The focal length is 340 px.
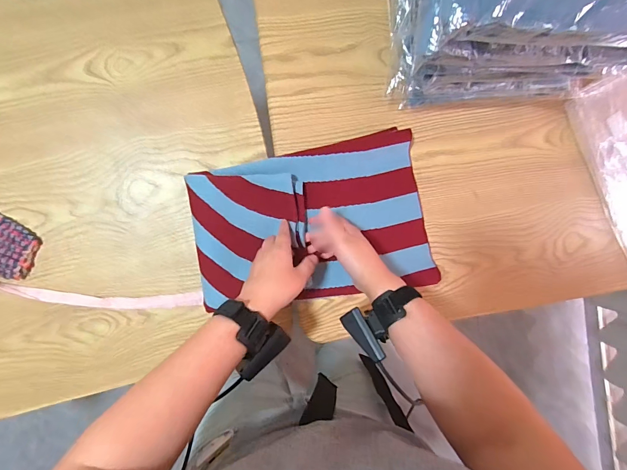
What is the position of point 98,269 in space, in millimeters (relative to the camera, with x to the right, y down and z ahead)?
(-322, 51, 506)

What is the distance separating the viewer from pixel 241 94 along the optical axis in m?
0.51

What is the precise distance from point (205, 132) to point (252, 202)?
5.33 inches

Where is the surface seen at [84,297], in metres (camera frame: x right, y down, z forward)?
(-0.341, 0.094, 0.505)

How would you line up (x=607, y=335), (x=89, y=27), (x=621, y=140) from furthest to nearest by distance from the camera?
(x=607, y=335)
(x=621, y=140)
(x=89, y=27)

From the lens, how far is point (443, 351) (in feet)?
1.13

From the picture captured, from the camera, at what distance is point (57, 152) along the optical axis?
0.49 metres

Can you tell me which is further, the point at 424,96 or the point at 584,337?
the point at 584,337

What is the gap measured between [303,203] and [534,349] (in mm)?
1532

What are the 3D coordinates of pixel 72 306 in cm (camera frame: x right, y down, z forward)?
(-36.0, 10.7, 50.6)

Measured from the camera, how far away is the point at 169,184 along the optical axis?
1.661 feet

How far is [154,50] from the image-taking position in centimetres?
49.9

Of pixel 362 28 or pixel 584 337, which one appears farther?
pixel 584 337

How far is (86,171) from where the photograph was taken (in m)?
0.50

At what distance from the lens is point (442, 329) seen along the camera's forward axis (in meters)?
0.36

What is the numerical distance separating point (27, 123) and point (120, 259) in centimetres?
23.1

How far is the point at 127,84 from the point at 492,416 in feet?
2.01

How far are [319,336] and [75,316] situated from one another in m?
0.37

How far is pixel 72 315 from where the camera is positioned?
1.655ft

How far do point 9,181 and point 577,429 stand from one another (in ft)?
6.79

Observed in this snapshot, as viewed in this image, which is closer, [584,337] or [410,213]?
[410,213]

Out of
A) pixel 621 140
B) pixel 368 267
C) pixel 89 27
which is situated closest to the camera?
pixel 368 267

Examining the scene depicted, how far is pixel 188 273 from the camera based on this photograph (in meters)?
0.51
